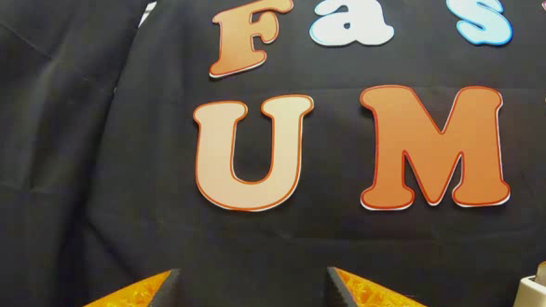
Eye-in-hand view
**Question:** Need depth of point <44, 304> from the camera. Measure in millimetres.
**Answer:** 508 mm.

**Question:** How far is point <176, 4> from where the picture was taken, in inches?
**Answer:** 37.7 in.

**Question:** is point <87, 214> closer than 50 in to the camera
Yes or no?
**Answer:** Yes.

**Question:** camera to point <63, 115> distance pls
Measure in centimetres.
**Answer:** 66.8 cm.

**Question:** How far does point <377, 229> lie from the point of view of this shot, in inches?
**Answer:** 23.6 in.

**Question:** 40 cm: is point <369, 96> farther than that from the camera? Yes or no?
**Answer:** Yes.

